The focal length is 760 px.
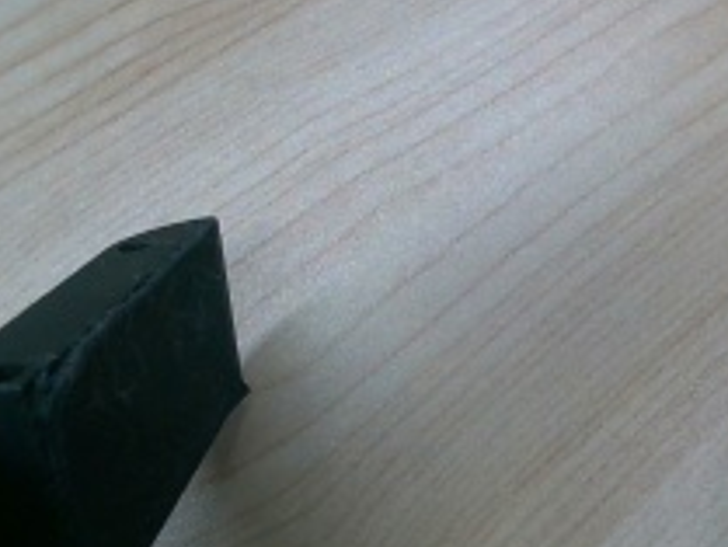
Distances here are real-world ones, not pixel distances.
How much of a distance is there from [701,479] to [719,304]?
0.080 ft

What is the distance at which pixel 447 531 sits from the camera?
9.3cm

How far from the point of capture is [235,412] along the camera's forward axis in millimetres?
105

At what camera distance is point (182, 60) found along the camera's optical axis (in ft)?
0.423

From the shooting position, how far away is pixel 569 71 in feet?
0.384

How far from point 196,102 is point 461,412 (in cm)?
6.5

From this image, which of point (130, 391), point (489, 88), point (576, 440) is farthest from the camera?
point (489, 88)

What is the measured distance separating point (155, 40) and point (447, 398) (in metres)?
0.077

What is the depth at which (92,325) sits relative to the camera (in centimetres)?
6.4

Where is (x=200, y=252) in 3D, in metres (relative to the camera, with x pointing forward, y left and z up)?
(0.081, 0.016, 0.002)

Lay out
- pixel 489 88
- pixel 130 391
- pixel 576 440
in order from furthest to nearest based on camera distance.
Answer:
pixel 489 88 → pixel 576 440 → pixel 130 391

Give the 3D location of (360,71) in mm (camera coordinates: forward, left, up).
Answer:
(123, 0, 32)

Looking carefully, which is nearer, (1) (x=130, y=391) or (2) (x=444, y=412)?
(1) (x=130, y=391)

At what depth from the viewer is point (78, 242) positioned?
119 millimetres

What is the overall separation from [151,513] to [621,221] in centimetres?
7.2

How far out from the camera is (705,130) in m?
0.109

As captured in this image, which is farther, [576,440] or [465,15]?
[465,15]

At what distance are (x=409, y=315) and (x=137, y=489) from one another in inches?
1.84

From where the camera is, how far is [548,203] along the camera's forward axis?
0.109 m

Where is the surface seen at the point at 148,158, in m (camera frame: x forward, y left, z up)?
(0.122, 0.032, 0.017)

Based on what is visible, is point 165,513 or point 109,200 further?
point 109,200

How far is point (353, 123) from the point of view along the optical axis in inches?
4.70
